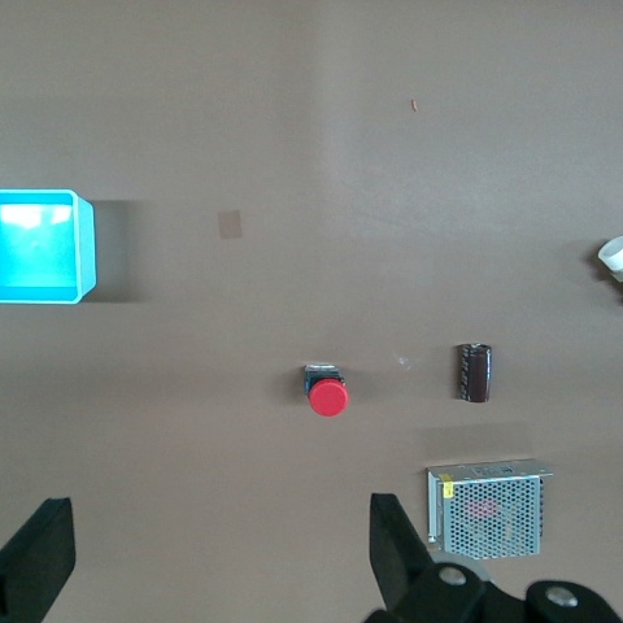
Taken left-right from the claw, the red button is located 3.3 inches to the right.
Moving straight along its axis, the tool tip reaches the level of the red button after 13.7 inches.
